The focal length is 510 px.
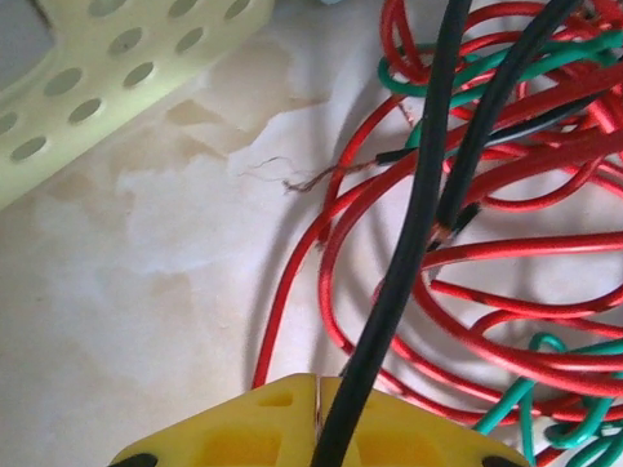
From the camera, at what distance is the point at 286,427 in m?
0.073

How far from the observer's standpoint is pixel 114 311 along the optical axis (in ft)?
0.427

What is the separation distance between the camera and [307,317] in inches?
5.37

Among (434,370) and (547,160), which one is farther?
(434,370)

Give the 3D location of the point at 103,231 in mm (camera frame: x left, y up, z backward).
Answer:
(54, 1, -133)

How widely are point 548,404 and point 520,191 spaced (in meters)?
0.060

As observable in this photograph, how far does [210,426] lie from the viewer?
0.239 ft

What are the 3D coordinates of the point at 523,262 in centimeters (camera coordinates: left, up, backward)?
(-6.1, -0.8, -14.7)

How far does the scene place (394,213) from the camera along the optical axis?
0.144 meters

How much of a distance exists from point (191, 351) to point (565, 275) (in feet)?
0.355

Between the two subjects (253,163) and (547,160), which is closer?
(547,160)

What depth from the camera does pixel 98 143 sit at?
5.37 inches

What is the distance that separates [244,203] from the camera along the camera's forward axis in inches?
5.48

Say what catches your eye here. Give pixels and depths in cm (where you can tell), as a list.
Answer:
- black strand (426, 163)
- table (103, 290): 13.1 cm
- cables (556, 199)

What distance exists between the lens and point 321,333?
0.447 ft

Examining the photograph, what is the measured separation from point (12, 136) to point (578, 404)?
0.491 ft

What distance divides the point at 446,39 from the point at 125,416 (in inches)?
4.44

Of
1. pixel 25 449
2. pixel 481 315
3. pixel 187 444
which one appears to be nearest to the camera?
pixel 187 444
